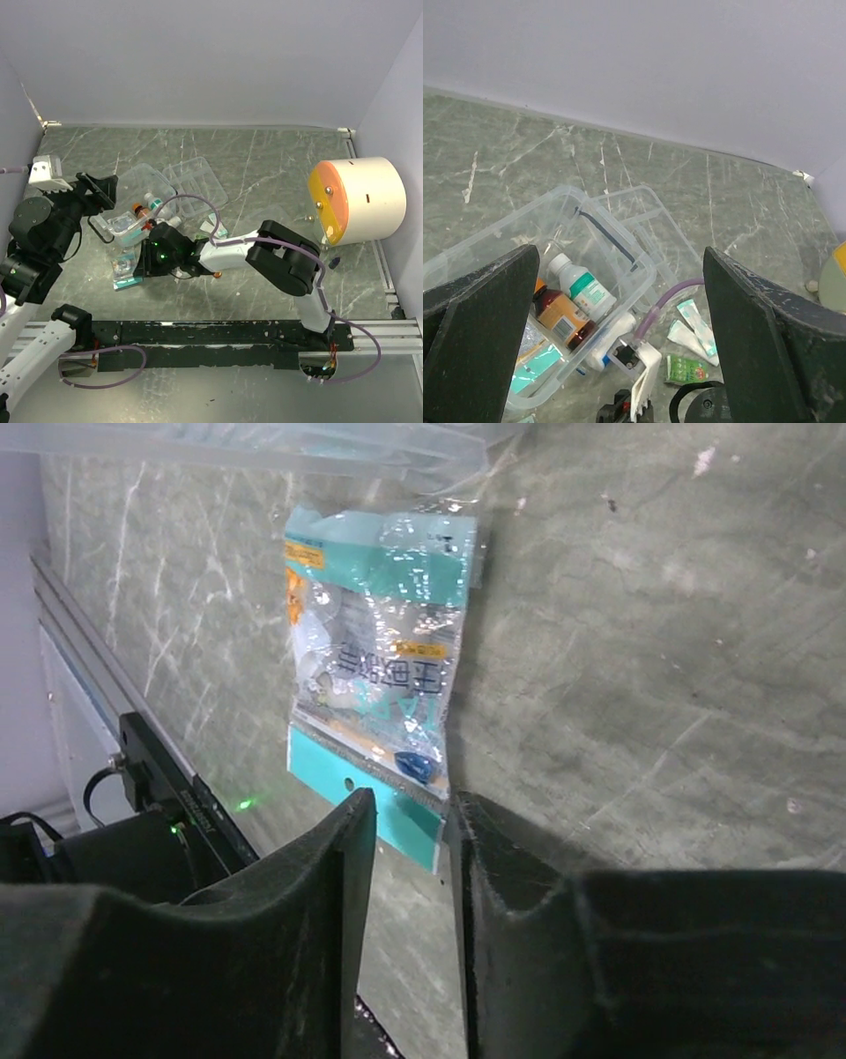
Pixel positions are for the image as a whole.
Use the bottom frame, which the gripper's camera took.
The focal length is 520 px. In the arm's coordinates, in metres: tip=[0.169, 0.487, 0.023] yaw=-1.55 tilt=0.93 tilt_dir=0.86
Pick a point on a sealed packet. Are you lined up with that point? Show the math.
Sealed packet: at (376, 622)
Spot straight below the gripper: (422, 795)
Offset right in the image ≈ -0.012 m
Offset up in the image ≈ 0.048 m
Image right, in the arm's axes = (cos(yaw), sin(yaw)) = (cos(-1.55), sin(-1.55)) = (0.021, -1.000)
Image up, in the arm's axes = (-sin(yaw), cos(yaw)) = (1.000, 0.021)
Move = offset right × image right + offset up × image up = -0.012 × (0.021, -1.000) + 0.048 × (1.000, 0.021) = (0.048, 0.013) m
Goal = tip + move = (0.169, 0.487) + (0.048, 0.013) = (0.217, 0.500) m
Length of the move = √(0.048² + 0.013²) = 0.050 m
Lined up (within 0.02 m)? 0.050 ≥ 0.02, so no
